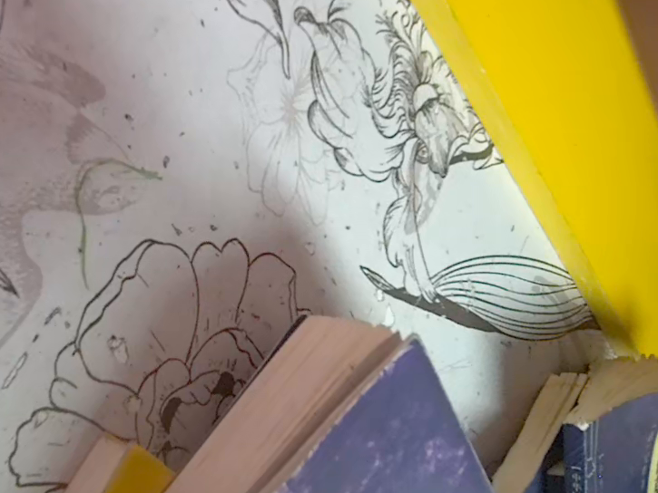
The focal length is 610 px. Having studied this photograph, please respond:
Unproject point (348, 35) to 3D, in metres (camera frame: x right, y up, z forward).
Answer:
(0.004, 0.065, 0.203)

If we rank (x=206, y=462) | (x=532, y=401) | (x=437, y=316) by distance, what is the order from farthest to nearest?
(x=532, y=401) > (x=437, y=316) > (x=206, y=462)

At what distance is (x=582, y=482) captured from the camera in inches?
9.78

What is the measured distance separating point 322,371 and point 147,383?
0.045m

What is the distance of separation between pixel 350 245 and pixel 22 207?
11.3 centimetres

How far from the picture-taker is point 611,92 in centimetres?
33.5

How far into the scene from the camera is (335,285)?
0.205 meters

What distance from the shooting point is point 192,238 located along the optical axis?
0.161 metres

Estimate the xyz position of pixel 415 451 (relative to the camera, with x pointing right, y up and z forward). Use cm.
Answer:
(1.8, -4.4, 15.0)

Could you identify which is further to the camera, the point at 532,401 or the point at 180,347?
the point at 532,401

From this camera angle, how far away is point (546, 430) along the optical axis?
0.283m

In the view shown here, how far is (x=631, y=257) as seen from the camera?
0.365 meters

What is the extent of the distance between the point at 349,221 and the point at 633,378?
16.9 centimetres

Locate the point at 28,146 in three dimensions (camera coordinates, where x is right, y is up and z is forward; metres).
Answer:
(-0.067, 0.021, 0.125)

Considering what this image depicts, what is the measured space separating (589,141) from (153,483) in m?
0.261

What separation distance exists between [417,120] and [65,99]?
139 millimetres

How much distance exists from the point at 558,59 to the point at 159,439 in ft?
0.758

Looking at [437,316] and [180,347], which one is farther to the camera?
[437,316]

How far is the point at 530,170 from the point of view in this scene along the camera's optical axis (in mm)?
282

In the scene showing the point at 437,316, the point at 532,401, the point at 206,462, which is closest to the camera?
the point at 206,462

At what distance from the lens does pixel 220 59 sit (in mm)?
164

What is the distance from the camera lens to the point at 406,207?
233 millimetres
